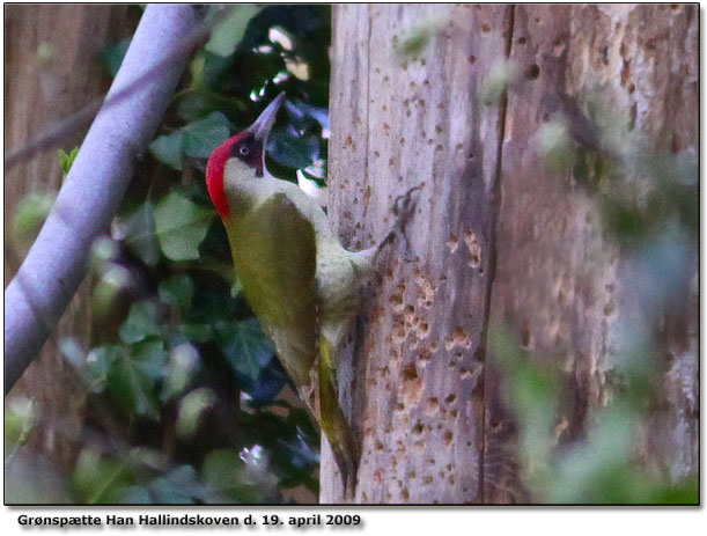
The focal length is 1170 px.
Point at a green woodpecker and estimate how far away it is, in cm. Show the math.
Pixel: (293, 274)
Edges: (244, 132), (352, 483)
Apparent size = sqrt((352 - 244)^2 + (483 - 132)^2) = 367 px
Actual size ≈ 25.5 cm
Depth = focal length * actual size / apparent size = 1170 * 25.5 / 367 = 81.3 cm
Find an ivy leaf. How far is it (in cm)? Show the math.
Pixel: (139, 379)
Edges: (132, 412), (145, 343)
Apparent size = sqrt((145 - 132)^2 + (412 - 343)^2) = 70 px
Actual size ≈ 5.5 cm
Depth = focal length * actual size / apparent size = 1170 * 5.5 / 70 = 91.9 cm
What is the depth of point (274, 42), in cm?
96.9
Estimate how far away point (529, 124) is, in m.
0.643
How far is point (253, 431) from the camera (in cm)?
96.9
